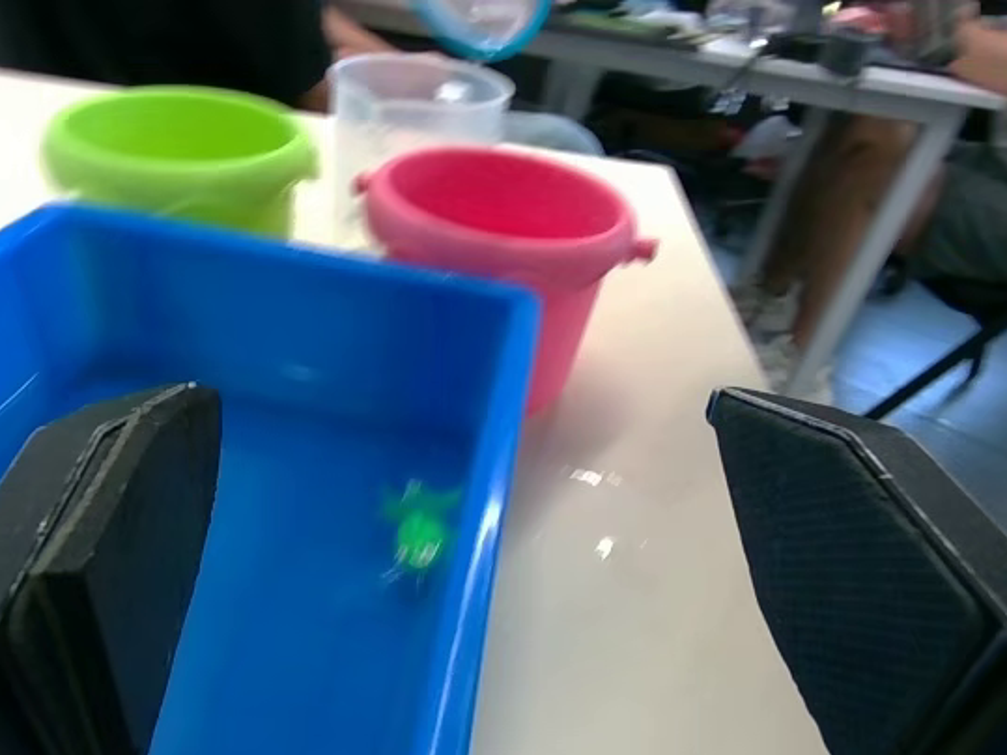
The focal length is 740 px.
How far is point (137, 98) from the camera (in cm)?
36.8
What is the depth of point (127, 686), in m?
0.067
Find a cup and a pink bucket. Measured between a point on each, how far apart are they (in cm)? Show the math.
Cup: at (111, 159), depth ≈ 29.4 cm
Pink bucket: at (475, 187), depth ≈ 36.2 cm
Difference in the image plane ≈ 15.2 cm
Depth difference = 36.2 − 29.4 = 6.8 cm
Distance = √(difference in the image plane² + depth difference²) = √(15.2² + 6.8²) = 16.7 cm
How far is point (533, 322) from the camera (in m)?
0.258
